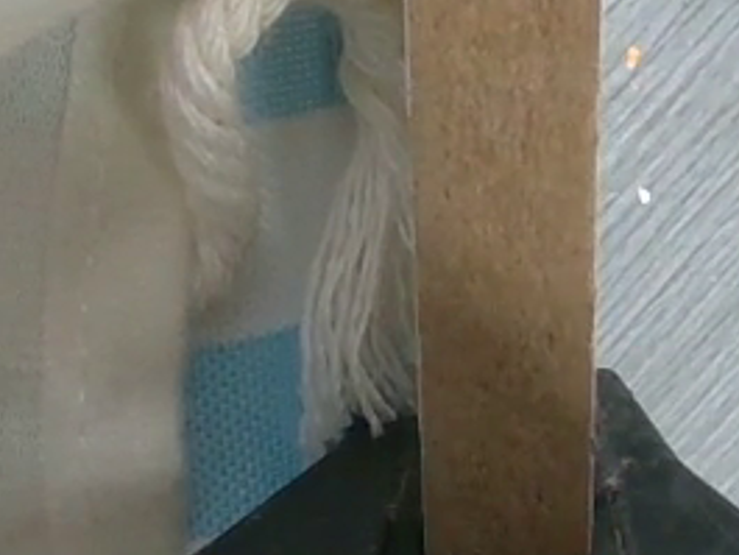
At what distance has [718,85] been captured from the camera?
9.43 inches

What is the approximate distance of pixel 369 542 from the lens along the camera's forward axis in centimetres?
8.7

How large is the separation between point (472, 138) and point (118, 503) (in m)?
0.145

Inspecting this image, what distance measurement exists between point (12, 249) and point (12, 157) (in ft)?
0.051

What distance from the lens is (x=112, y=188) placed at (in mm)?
211

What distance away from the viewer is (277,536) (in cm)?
8.9

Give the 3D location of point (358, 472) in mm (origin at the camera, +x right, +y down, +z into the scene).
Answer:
(-1, 16, 102)

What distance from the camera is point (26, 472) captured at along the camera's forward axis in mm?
218

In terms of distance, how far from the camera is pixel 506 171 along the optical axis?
9.1 cm

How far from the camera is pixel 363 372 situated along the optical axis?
130mm

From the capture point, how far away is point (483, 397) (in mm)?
94

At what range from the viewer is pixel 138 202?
209 mm

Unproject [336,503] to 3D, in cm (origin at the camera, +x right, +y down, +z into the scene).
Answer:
(-0.2, 1.8, 9.6)

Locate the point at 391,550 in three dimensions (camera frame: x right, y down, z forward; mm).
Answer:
(2, 20, 88)
